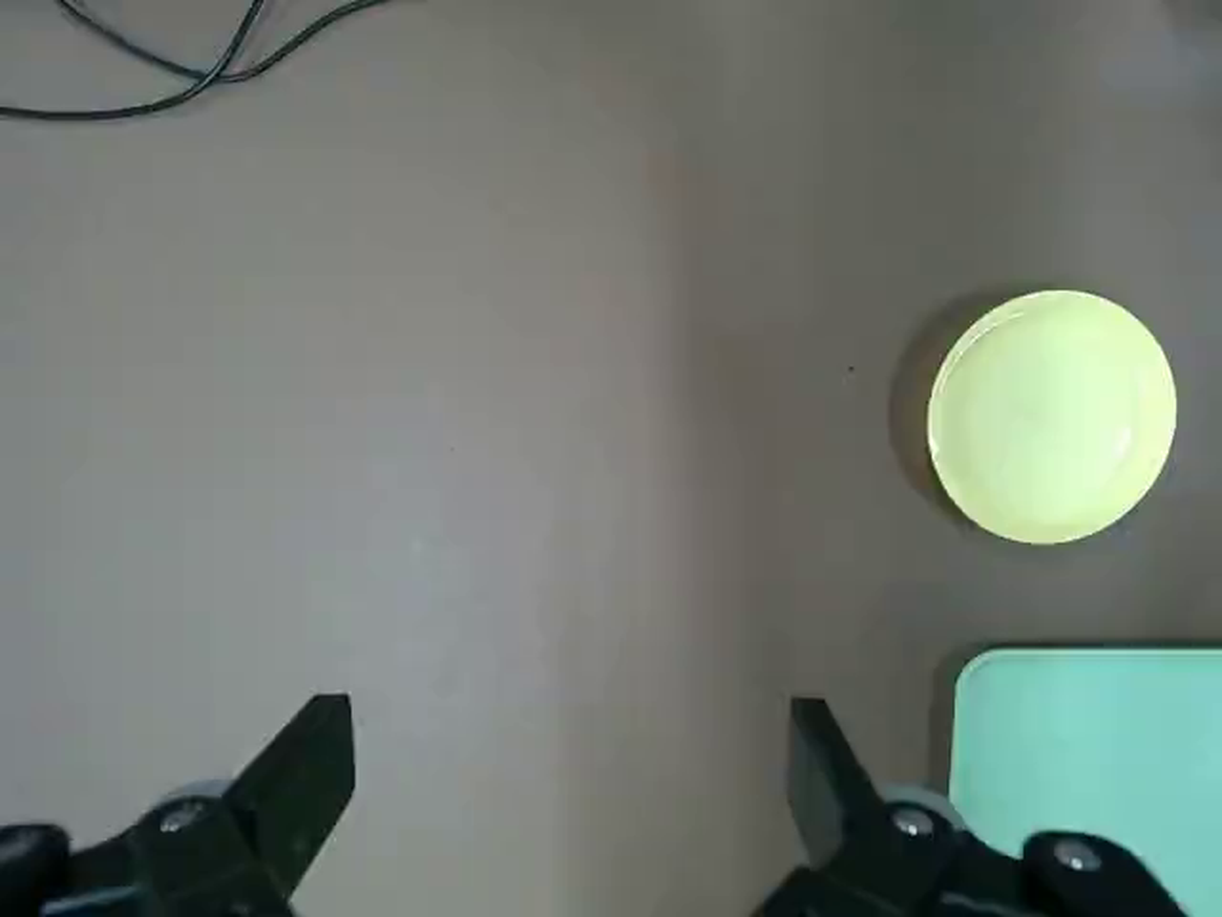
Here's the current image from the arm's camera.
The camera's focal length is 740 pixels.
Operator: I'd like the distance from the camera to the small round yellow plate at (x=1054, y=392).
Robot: 55.3 centimetres.
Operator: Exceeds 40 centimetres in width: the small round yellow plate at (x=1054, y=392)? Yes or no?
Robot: No.
